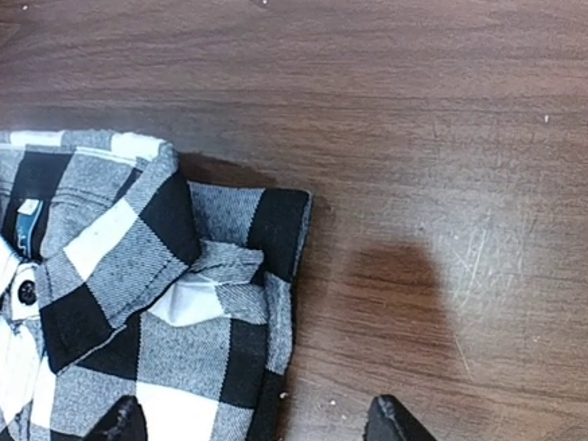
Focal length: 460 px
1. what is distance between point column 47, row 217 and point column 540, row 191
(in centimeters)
21.8 centimeters.
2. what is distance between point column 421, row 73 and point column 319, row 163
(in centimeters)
6.1 centimeters.
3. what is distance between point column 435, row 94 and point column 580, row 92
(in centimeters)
6.7 centimeters.
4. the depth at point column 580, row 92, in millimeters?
166 millimeters.
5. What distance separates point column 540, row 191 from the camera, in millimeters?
168 millimeters.
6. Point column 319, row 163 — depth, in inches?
7.8 inches.
